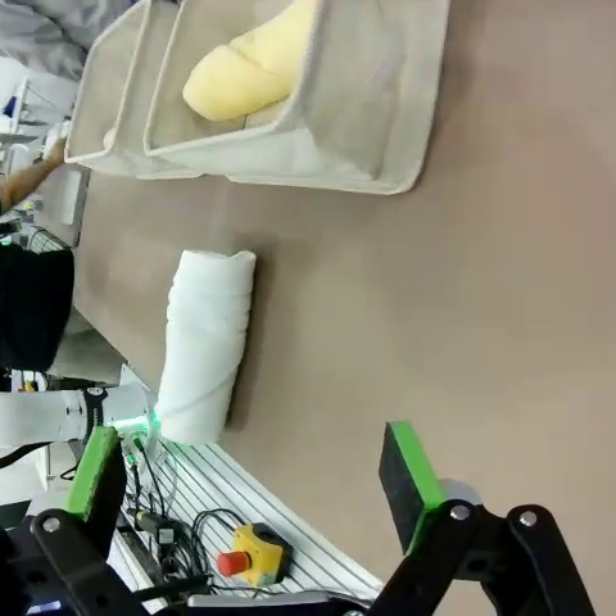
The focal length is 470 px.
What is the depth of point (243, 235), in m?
0.522
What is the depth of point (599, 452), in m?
0.221
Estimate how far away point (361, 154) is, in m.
0.311
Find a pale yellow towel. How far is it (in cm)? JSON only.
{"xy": [248, 63], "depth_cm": 40.4}
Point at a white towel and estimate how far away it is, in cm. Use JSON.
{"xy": [207, 342], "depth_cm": 47.0}
